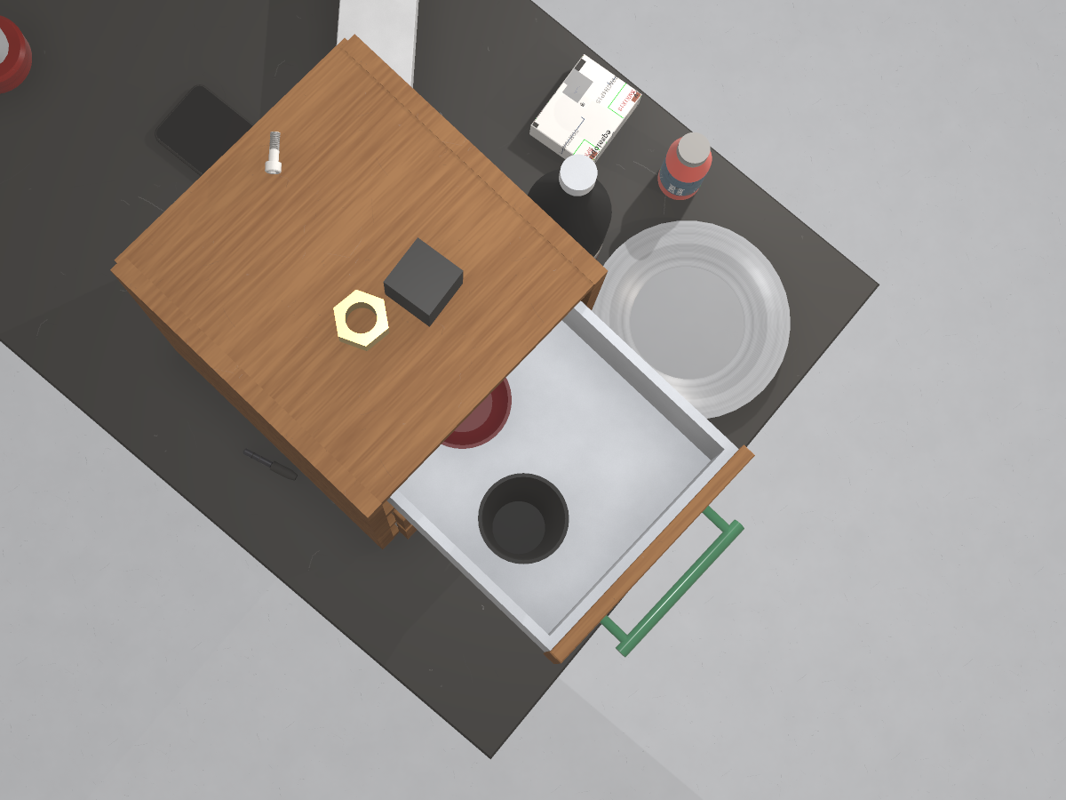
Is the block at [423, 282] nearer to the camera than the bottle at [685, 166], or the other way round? the block
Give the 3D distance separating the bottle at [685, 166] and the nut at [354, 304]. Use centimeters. 44 cm
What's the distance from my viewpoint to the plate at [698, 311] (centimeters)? 167 cm
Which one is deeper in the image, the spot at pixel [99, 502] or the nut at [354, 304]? the spot at pixel [99, 502]
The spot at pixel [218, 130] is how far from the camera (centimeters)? 167 cm
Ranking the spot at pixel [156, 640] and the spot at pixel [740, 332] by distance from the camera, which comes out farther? the spot at pixel [156, 640]
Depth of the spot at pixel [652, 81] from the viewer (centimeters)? 262 cm
